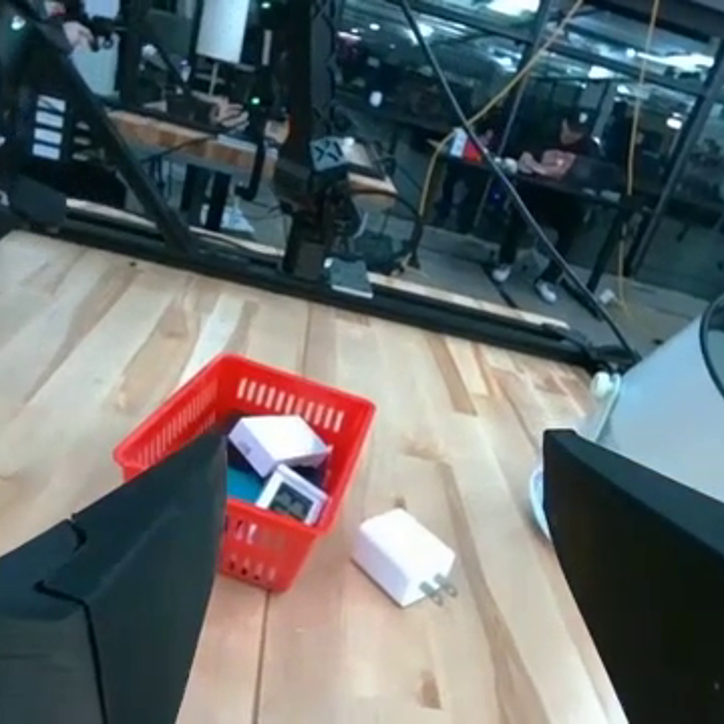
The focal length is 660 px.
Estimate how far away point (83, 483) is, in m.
0.38
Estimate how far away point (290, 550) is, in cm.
31.7
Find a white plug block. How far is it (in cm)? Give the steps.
Pixel: (405, 556)
Endpoints: (364, 522), (442, 592)
Size in the image = sqrt((442 - 364)^2 + (592 - 522)^2) = 105 px
Actual size: about 5.9 cm
Distance from the camera = focal length * actual size / size in the image = 660 * 5.9 / 105 = 37.1 cm
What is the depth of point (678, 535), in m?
0.07
